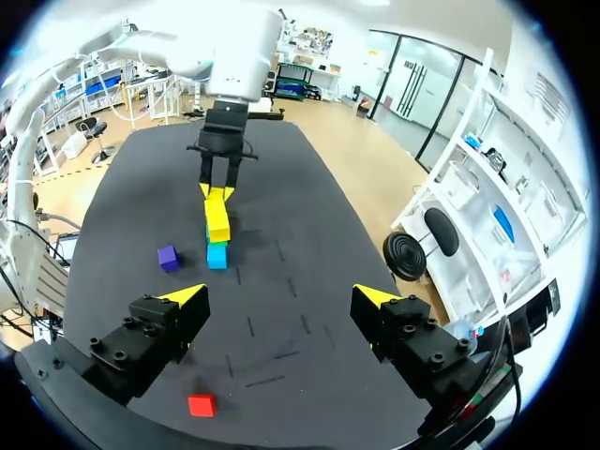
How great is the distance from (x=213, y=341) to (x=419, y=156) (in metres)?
3.821

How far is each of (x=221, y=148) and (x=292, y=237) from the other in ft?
0.699

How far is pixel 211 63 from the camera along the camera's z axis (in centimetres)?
23.8

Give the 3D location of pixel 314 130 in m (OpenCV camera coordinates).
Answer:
(0.376, -1.222, 2.555)

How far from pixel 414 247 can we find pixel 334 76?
170.50 inches

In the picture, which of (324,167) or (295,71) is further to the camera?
(295,71)

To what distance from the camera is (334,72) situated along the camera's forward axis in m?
3.481

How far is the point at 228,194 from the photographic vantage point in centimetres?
37.6

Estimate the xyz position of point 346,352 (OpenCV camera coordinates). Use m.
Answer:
(0.095, 0.216, 0.255)

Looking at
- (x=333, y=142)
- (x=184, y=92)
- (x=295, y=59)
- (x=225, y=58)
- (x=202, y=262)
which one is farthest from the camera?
(x=295, y=59)

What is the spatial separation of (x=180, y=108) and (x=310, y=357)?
3.198 m

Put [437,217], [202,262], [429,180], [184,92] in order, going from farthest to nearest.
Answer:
[184,92]
[429,180]
[437,217]
[202,262]

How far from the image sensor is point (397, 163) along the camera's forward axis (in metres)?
2.512

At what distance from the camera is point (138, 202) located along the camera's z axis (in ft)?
1.178

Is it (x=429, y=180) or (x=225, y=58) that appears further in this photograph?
(x=429, y=180)

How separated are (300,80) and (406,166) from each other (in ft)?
8.699

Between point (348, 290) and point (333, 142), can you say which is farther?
point (333, 142)

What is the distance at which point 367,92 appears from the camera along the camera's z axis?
370.4cm

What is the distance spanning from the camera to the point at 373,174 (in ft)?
6.910

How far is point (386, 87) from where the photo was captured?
3233 mm

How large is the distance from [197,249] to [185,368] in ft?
0.685

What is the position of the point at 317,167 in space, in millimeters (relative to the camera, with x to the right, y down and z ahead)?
(88, -151, 569)

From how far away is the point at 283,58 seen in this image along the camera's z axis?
2.993 m
